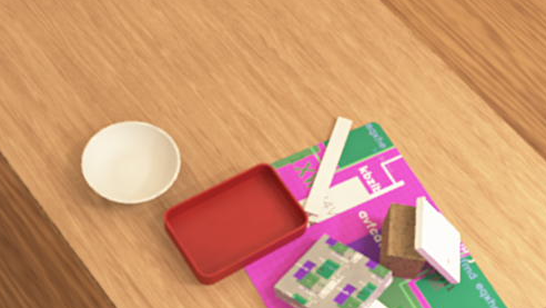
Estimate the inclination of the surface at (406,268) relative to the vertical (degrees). 0
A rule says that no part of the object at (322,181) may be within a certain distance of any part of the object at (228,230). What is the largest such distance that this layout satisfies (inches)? 0.3
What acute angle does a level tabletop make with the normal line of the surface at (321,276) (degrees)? 72
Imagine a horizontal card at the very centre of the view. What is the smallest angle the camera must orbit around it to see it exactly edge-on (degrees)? 56
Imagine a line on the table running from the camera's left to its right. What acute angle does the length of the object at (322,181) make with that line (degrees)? 71
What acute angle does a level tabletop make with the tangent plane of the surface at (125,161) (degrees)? 0
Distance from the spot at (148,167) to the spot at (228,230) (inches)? 6.1
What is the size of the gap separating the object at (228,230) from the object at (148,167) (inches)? 0.9
